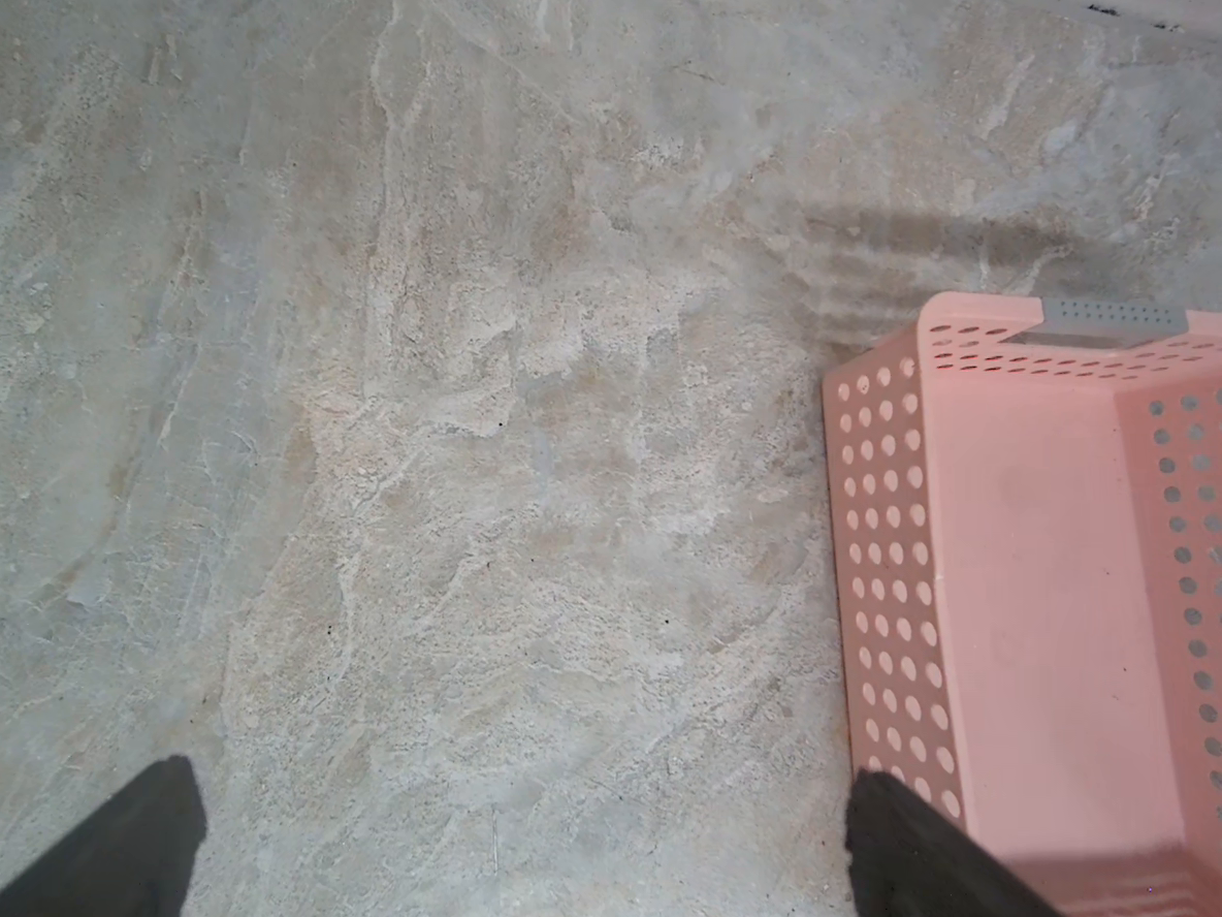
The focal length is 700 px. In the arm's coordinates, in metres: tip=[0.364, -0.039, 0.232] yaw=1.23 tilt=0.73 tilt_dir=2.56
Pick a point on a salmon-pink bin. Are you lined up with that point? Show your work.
Salmon-pink bin: at (1108, 684)
Spot straight below the gripper: (422, 632)
Error right in the picture ~ 0.364 m
Error up in the picture ~ -0.033 m
Picture right, in the arm's axes = (cos(yaw), sin(yaw)) = (cos(1.23), sin(1.23)) = (0.334, 0.942)
Picture up, in the arm's axes = (-sin(yaw), cos(yaw)) = (-0.942, 0.334)
Move = error right * picture right + error up * picture up = 0.364 * (0.334, 0.942) + (-0.033) * (-0.942, 0.334) = (0.153, 0.332) m
Target = tip + move = (0.364, -0.039) + (0.153, 0.332) = (0.517, 0.293) m
Length of the move = sqrt(0.153**2 + 0.332**2) = 0.366 m
Lined up (within 0.02 m)? 0.366 >= 0.02, so no
